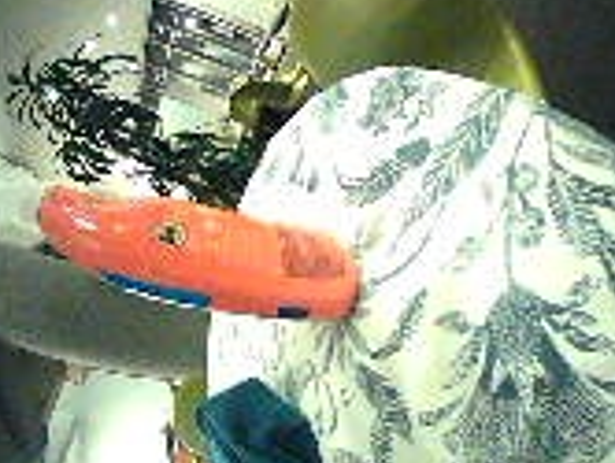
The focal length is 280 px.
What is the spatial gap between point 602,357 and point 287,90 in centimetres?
242.6

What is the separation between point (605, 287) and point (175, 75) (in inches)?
235.01

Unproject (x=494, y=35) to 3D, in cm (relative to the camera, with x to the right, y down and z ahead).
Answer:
(37.5, -42.9, 42.0)

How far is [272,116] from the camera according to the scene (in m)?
3.11

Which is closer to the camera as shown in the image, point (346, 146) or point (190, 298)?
point (190, 298)

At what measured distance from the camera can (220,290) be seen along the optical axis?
15.2 centimetres

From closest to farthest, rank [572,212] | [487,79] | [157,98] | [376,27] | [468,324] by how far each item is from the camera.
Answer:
[572,212] → [468,324] → [487,79] → [376,27] → [157,98]

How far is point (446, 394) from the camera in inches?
4.52

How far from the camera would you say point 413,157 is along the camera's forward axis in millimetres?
174

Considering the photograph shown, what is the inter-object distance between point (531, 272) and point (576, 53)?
112.5 cm

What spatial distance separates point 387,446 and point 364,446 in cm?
2.3

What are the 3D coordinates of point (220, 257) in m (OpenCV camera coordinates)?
(-0.050, 0.015, 0.159)

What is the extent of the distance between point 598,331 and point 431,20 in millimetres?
649

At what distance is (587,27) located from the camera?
1.619ft

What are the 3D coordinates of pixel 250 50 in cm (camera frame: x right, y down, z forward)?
(-116.7, -318.6, 447.4)

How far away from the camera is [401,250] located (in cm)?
16.6

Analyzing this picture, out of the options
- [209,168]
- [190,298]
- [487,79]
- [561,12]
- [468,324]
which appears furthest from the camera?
[209,168]

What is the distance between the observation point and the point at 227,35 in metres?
4.23

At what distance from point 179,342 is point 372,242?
1.79 meters

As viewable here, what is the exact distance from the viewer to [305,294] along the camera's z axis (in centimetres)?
17.3

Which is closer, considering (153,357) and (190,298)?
(190,298)

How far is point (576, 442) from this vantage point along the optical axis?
0.05 metres

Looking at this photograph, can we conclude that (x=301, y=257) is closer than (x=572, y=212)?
No
